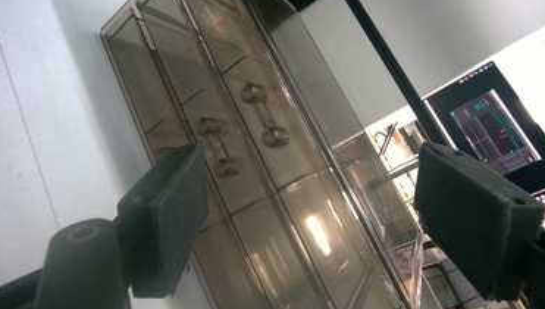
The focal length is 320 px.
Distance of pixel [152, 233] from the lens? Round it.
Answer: About 0.07m.
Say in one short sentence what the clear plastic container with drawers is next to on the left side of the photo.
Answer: It is next to a plain white surface.
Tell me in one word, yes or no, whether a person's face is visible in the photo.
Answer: No
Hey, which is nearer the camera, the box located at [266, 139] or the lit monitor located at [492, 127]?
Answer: The box.
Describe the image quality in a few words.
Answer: Slightly soft and grainy
